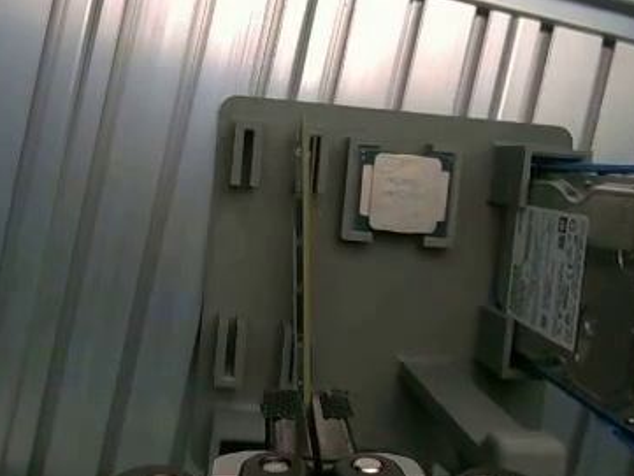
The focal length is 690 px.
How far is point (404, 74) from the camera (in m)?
0.403
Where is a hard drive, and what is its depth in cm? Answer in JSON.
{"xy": [608, 315], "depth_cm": 28.5}
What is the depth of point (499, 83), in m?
0.407
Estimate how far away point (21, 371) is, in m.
0.393
